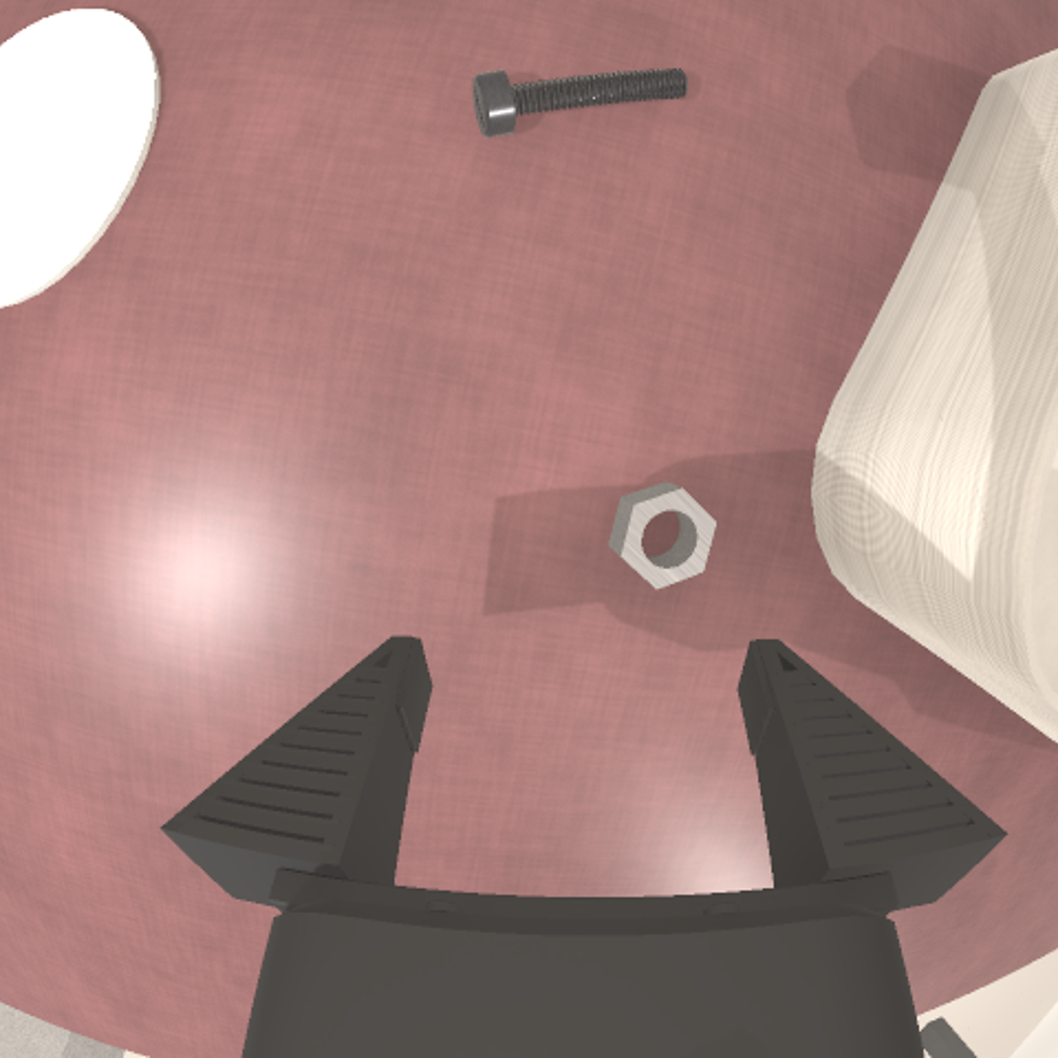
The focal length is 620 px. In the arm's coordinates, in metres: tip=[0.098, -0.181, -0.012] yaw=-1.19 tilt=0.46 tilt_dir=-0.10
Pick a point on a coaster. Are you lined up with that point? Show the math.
Coaster: at (42, 162)
Where the gripper would land: (536, 575)
Offset right in the picture ~ -0.158 m
Offset up in the picture ~ 0.133 m
Picture right, in the arm's axes = (cos(yaw), sin(yaw)) = (cos(-1.19), sin(-1.19)) = (0.372, -0.928)
Picture up, in the arm's axes = (-sin(yaw), cos(yaw)) = (0.928, 0.372)
Move = offset right * picture right + offset up * picture up = -0.158 * (0.372, -0.928) + 0.133 * (0.928, 0.372) = (0.065, 0.196) m
Goal = tip + move = (0.098, -0.181) + (0.065, 0.196) = (0.163, 0.015) m
Distance to move = sqrt(0.065**2 + 0.196**2) = 0.206 m
Lined up (within 0.02 m)? 0.206 >= 0.02, so no
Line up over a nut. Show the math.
Nut: at (686, 543)
Where the gripper would land: (536, 575)
Offset right in the picture ~ 0.043 m
Offset up in the picture ~ 0.009 m
Picture right, in the arm's axes = (cos(yaw), sin(yaw)) = (cos(-1.19), sin(-1.19)) = (0.372, -0.928)
Picture up, in the arm's axes = (-sin(yaw), cos(yaw)) = (0.928, 0.372)
Move = offset right * picture right + offset up * picture up = 0.043 * (0.372, -0.928) + 0.009 * (0.928, 0.372) = (0.024, -0.037) m
Goal = tip + move = (0.098, -0.181) + (0.024, -0.037) = (0.122, -0.218) m
Distance to move = sqrt(0.024**2 + (-0.037)**2) = 0.044 m
Lined up to begin with (within 0.02 m)? 0.044 >= 0.02, so no
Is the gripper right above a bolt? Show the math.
Bolt: at (567, 93)
Where the gripper would land: (536, 575)
Offset right in the picture ~ 0.005 m
Offset up in the picture ~ 0.136 m
Picture right, in the arm's axes = (cos(yaw), sin(yaw)) = (cos(-1.19), sin(-1.19)) = (0.372, -0.928)
Picture up, in the arm's axes = (-sin(yaw), cos(yaw)) = (0.928, 0.372)
Move = offset right * picture right + offset up * picture up = 0.005 * (0.372, -0.928) + 0.136 * (0.928, 0.372) = (0.128, 0.046) m
Goal = tip + move = (0.098, -0.181) + (0.128, 0.046) = (0.226, -0.135) m
Distance to move = sqrt(0.128**2 + 0.046**2) = 0.136 m
Lined up (within 0.02 m)? 0.136 >= 0.02, so no
